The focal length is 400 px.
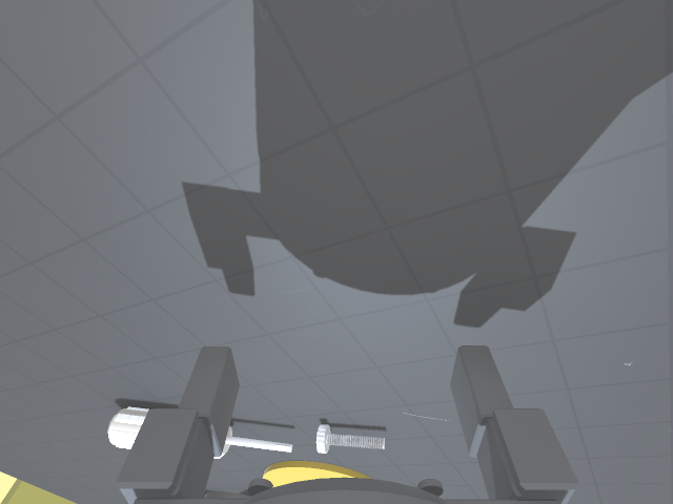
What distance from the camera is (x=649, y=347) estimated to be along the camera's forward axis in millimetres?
141

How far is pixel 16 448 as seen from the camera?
0.353 meters

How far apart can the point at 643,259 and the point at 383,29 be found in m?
0.099

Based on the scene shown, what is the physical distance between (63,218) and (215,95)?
8.2 centimetres

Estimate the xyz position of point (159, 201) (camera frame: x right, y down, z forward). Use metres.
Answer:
(-0.057, -0.016, 0.128)

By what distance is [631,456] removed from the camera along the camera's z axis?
0.196 metres

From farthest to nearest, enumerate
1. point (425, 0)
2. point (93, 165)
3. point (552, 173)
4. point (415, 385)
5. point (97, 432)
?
point (97, 432) → point (415, 385) → point (93, 165) → point (552, 173) → point (425, 0)

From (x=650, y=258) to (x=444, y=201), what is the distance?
6.3 centimetres

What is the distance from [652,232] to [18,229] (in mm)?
209

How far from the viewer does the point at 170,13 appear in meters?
0.089

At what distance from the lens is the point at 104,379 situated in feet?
0.744

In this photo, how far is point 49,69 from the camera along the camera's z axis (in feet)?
0.338

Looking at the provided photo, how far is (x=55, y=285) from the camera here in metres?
0.170

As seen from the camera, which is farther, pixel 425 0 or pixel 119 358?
pixel 119 358

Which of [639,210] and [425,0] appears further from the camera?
[639,210]

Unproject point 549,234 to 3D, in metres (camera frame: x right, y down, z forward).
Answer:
(0.061, -0.005, 0.115)

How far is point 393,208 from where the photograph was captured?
11.7 cm
